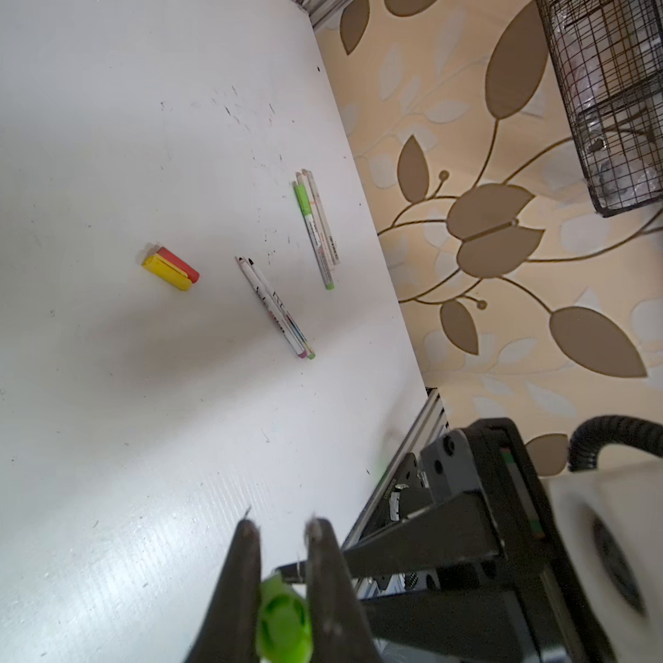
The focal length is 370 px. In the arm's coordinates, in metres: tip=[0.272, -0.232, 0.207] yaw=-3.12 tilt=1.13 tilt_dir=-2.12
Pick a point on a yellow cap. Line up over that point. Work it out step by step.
Yellow cap: at (163, 272)
Spot straight below the gripper: (22, 522)
Offset right in the picture ≈ 0.059 m
Offset up in the picture ≈ 0.176 m
Picture right, in the arm's axes = (cos(yaw), sin(yaw)) = (cos(-3.12), sin(-3.12)) = (-1.000, -0.022)
Picture up, in the arm's axes = (-sin(yaw), cos(yaw)) = (0.022, -1.000)
Move = offset right × picture right + offset up × picture up = 0.059 × (-1.000, -0.022) + 0.176 × (0.022, -1.000) = (-0.055, -0.177) m
Target = tip + move = (0.272, -0.232) + (-0.055, -0.177) = (0.217, -0.409) m
Length of the move = √((-0.055)² + (-0.177)²) = 0.185 m
Lined up already (within 0.02 m)? 0.185 ≥ 0.02, so no
